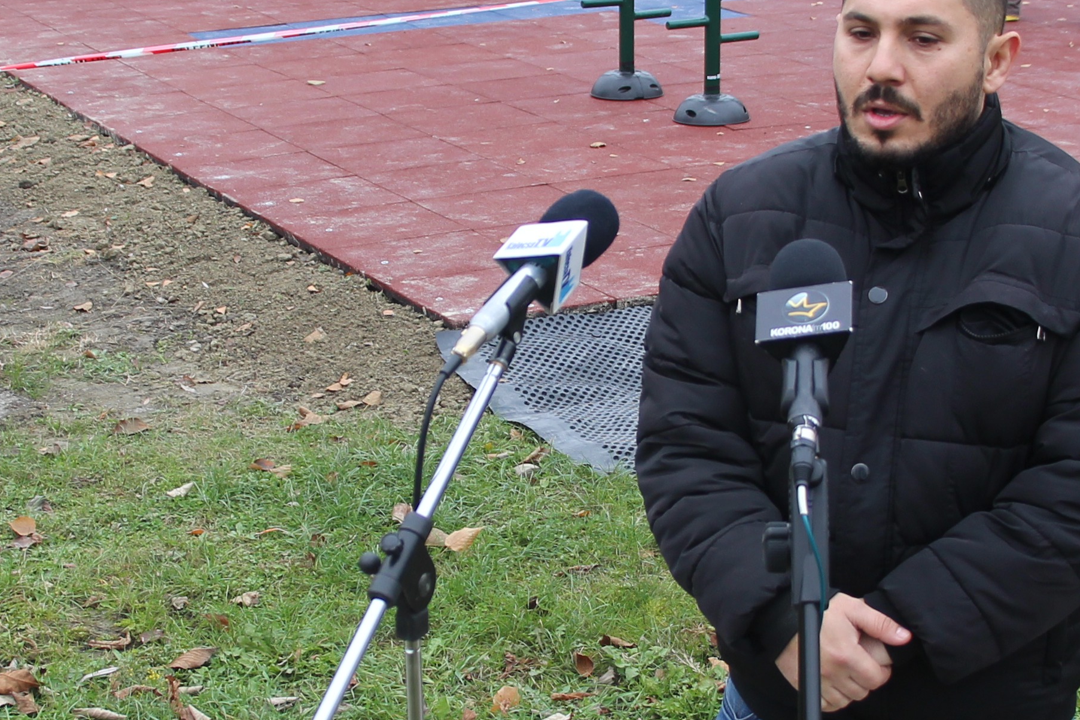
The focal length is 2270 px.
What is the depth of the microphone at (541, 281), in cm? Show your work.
Edge pixels: (594, 190), (446, 377)
Physical span across the line of sight ≈ 28.9 cm
Apparent span = √((594 − 446)² + (377 − 190)²) = 238 px
Distance = focal length × physical span / apparent span = 2270 × 28.9 / 238 = 275.6 cm
